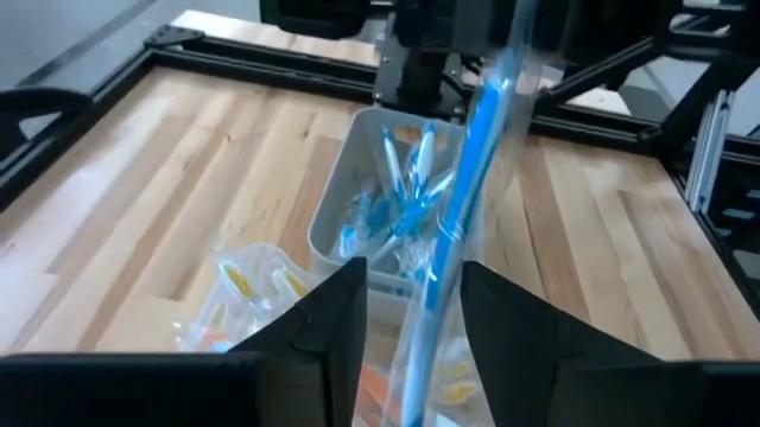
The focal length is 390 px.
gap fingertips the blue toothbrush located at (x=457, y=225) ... 2.1 centimeters.
